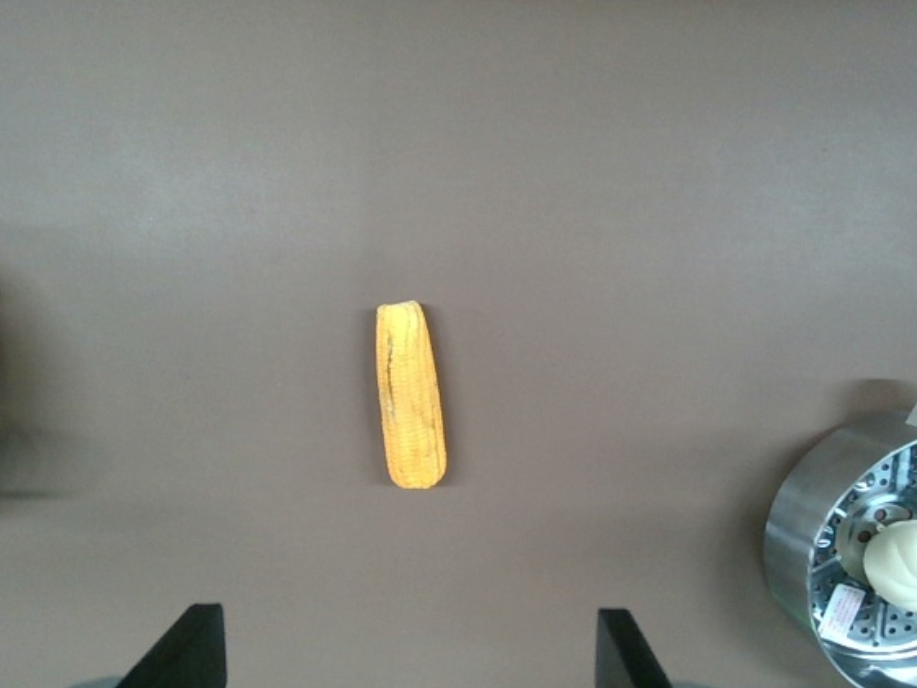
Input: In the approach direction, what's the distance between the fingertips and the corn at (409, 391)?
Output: about 349 millimeters
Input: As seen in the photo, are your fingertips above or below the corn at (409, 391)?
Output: below
